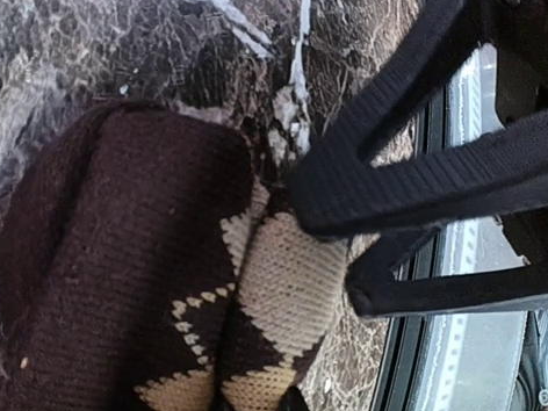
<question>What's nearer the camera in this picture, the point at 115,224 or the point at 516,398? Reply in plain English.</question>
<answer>Of the point at 115,224 and the point at 516,398, nearest the camera position is the point at 115,224.</answer>
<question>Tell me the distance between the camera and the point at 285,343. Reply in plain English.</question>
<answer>The z-distance from the camera to the point at 285,343 is 3.2 inches.</answer>
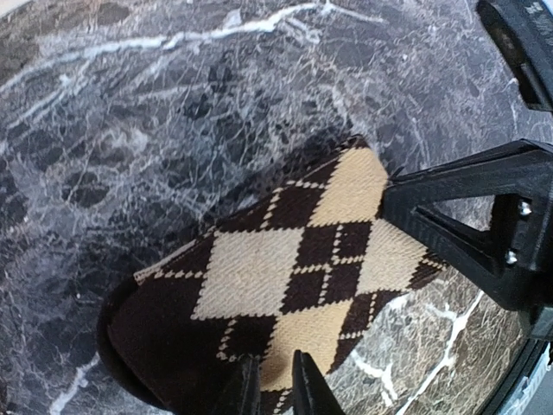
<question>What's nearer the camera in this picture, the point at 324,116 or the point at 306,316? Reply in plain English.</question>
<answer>Of the point at 324,116 and the point at 306,316, nearest the camera position is the point at 306,316.</answer>
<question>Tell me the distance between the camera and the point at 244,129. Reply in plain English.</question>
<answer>The z-distance from the camera to the point at 244,129 is 4.8 inches.</answer>
